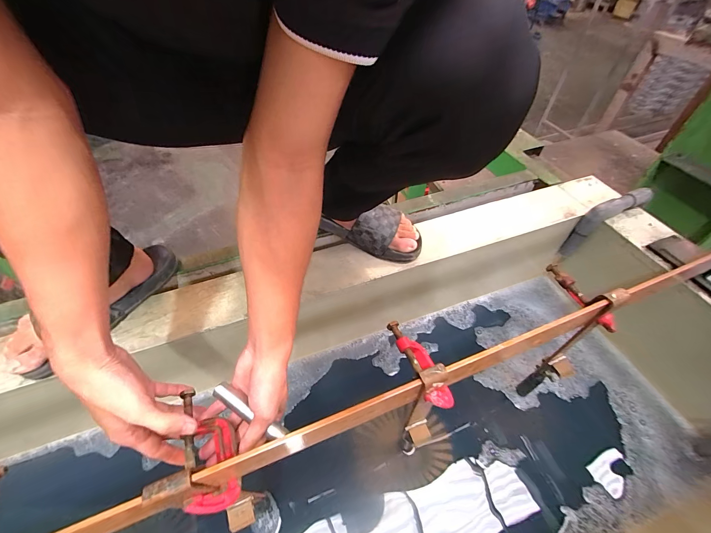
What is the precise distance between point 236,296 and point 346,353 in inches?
11.65

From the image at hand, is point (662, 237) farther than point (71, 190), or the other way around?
point (662, 237)

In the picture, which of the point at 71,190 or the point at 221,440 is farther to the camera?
the point at 221,440

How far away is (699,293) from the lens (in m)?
0.547

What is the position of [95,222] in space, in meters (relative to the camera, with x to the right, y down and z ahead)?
(-0.236, -0.040, 0.275)

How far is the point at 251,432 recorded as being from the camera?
34.7 centimetres

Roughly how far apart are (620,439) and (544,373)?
239mm

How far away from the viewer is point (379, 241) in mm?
562

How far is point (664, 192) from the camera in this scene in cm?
106.0

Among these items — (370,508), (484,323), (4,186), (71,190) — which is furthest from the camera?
(484,323)

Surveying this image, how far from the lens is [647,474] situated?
558 millimetres

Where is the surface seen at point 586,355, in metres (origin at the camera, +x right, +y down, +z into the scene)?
(0.532, 0.204, 0.698)

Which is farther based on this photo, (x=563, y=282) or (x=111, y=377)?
(x=563, y=282)

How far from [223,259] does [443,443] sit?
1.911 ft

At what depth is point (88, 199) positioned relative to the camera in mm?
267

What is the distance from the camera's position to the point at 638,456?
1.894 feet

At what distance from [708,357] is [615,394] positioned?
0.562 feet

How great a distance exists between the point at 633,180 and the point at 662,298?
3.683 ft

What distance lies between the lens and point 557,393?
0.650 metres

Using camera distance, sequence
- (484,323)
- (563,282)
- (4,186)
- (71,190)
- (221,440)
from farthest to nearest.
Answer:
1. (484,323)
2. (563,282)
3. (221,440)
4. (71,190)
5. (4,186)

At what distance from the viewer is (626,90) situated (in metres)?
1.744

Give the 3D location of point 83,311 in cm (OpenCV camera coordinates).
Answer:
(-24.8, 4.1, 27.7)

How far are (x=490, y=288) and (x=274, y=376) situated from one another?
0.645m
